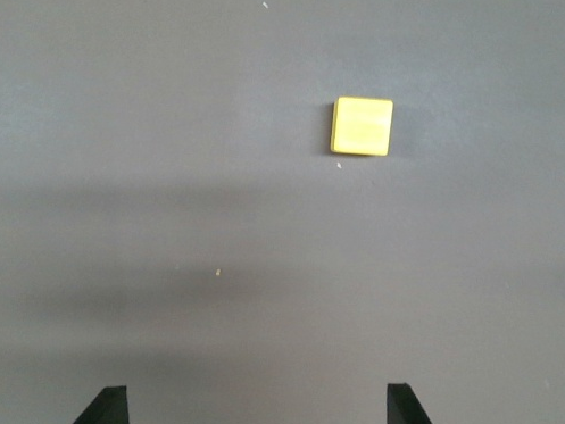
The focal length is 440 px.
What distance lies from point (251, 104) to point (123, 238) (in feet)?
0.64

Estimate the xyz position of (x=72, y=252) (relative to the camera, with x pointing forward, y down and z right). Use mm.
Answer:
(475, 45, -228)

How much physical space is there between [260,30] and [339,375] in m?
0.37

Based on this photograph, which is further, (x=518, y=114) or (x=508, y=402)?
(x=508, y=402)

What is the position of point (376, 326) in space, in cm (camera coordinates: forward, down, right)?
(47.2, 12.5, 10.3)

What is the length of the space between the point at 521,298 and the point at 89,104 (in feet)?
1.62

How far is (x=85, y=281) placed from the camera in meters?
0.48

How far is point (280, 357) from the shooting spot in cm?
48.1

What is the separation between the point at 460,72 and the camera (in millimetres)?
433

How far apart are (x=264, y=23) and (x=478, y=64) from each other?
212 millimetres

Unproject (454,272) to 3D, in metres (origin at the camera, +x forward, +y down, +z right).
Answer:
(0.460, 0.064, 0.182)

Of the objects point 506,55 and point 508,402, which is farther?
point 508,402

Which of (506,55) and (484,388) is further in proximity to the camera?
(484,388)

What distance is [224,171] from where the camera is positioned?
1.496 feet

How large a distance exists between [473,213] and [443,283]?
8.0 centimetres

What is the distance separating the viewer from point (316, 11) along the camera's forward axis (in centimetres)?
43.1

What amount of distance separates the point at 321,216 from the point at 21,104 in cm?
32.9

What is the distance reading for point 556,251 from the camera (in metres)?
0.45

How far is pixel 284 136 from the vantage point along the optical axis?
44.9cm

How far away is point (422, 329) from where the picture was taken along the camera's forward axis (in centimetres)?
47.0

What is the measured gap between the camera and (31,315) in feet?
1.60
